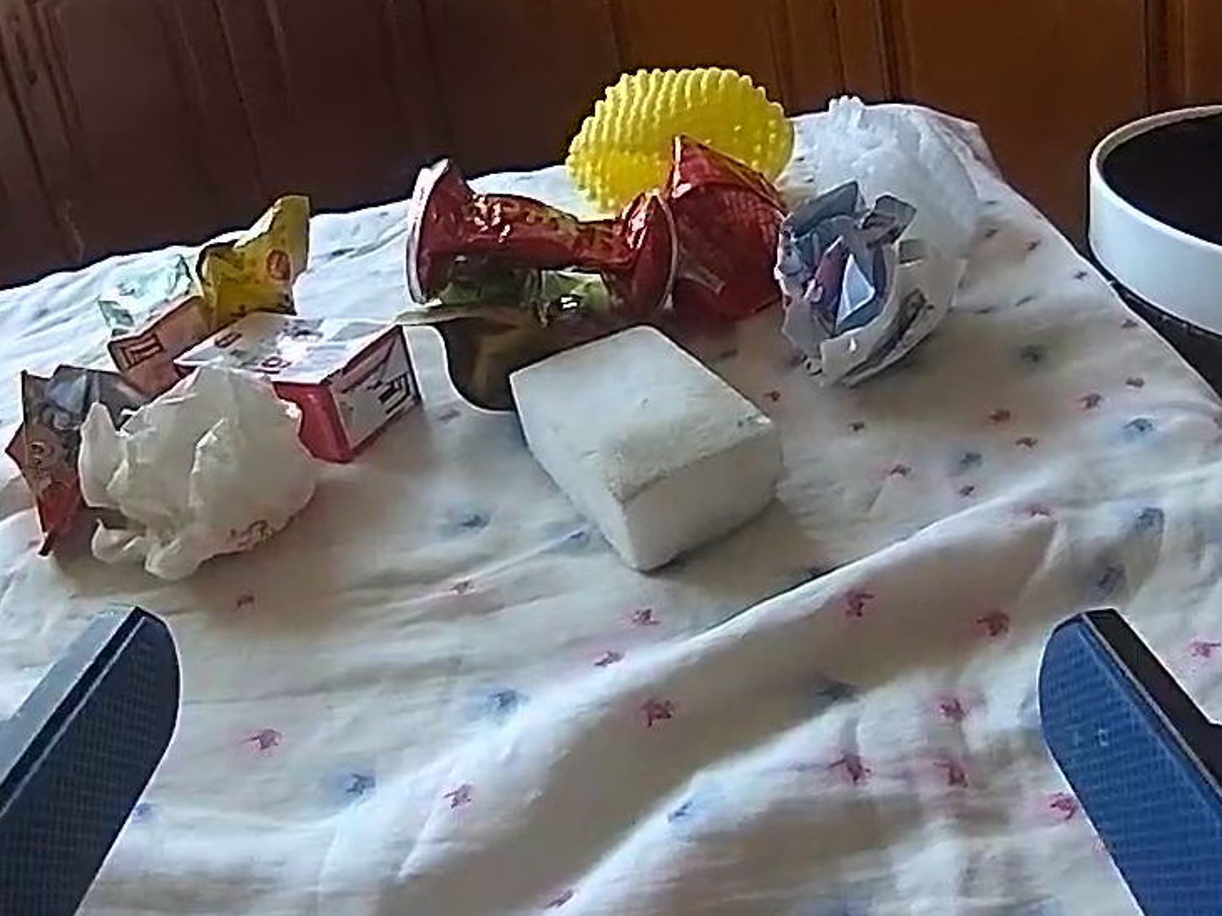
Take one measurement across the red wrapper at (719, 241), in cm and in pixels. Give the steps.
True size ≈ 6.1 cm
Edges: (715, 317), (725, 157)
Apparent size = √((725 − 715)² + (317 − 157)²) = 160 px
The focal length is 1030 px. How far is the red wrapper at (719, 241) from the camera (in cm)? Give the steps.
Depth = focal length × true size / apparent size = 1030 × 6.1 / 160 = 39.3 cm
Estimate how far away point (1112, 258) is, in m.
0.342
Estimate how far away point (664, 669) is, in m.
0.219
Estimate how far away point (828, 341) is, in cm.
31.0
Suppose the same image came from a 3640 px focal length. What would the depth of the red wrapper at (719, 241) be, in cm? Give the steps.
Depth = focal length × true size / apparent size = 3640 × 6.1 / 160 = 138.8 cm
